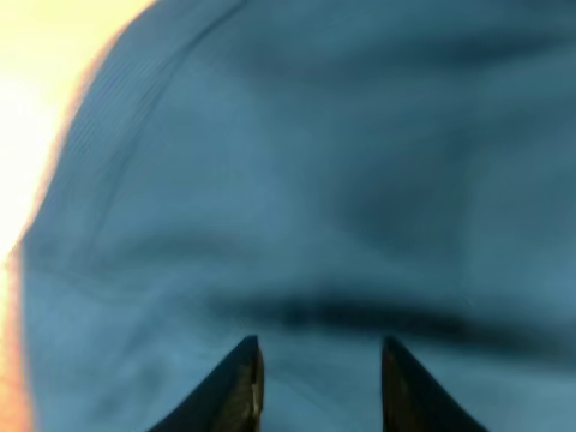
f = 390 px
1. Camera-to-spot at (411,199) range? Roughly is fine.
14 centimeters
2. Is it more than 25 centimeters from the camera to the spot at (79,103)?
no
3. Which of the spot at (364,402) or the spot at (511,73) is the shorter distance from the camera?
the spot at (511,73)
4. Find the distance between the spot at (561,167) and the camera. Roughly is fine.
14 centimeters
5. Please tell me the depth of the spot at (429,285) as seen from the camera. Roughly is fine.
15 centimeters
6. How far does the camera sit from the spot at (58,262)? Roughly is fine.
14 centimeters
